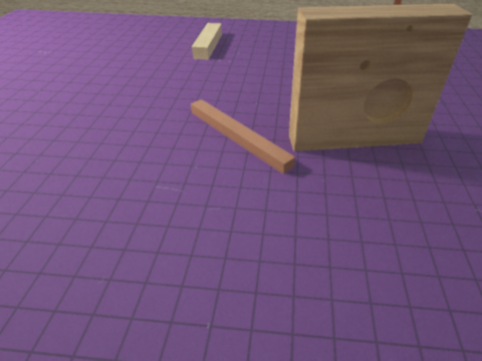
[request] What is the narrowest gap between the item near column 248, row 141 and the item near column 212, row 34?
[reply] Roughly 5 in
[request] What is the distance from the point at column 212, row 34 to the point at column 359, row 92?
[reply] Roughly 10 in
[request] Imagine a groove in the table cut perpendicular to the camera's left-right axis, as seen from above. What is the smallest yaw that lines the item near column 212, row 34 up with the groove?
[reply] Roughly 10 deg
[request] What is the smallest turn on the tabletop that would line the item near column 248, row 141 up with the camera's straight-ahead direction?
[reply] Roughly 39 deg
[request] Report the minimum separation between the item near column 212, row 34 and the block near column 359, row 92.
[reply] Roughly 7 in
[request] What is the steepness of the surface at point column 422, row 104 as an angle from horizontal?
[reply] Roughly 90 deg
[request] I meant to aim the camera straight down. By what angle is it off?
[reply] Roughly 48 deg
